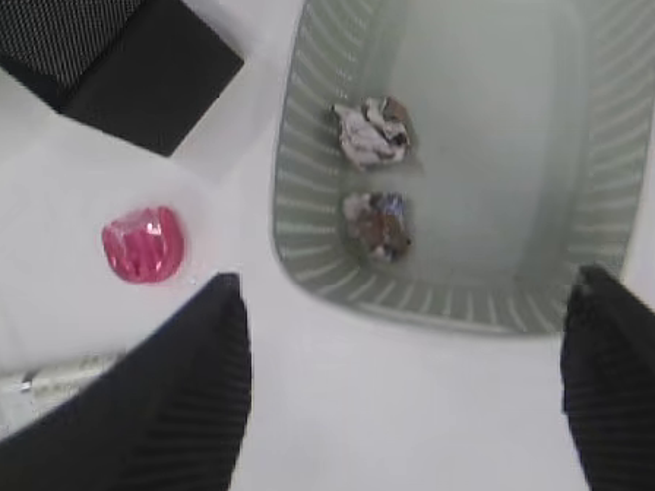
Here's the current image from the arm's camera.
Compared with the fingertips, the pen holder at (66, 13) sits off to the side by 0.150 meters to the left.
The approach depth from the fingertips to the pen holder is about 0.232 meters.
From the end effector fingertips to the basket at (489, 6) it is 0.305 meters.
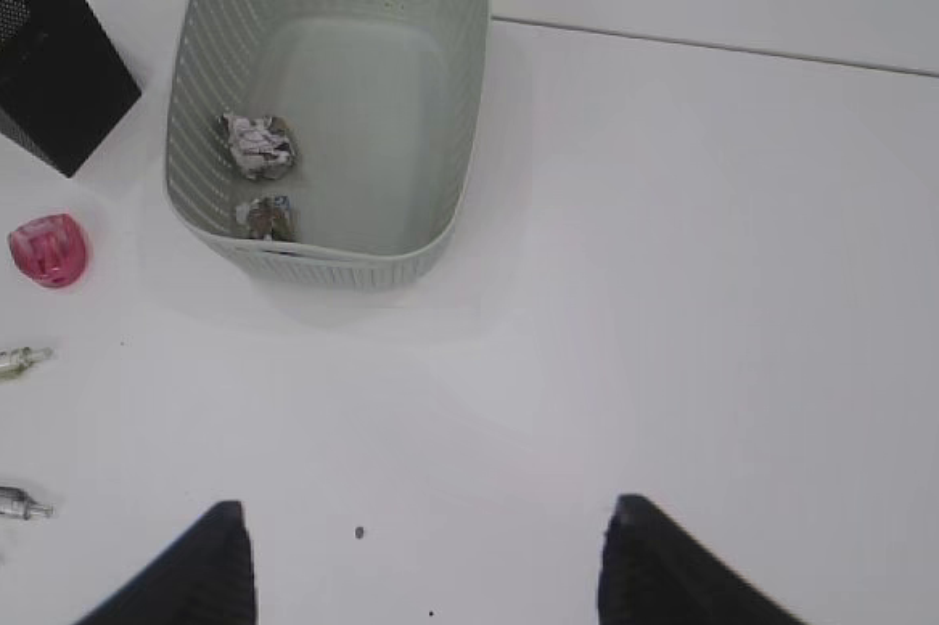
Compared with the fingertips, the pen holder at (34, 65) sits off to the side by 0.193 meters to the left.
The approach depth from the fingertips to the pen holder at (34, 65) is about 0.339 meters.
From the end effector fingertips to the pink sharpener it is 0.413 meters.
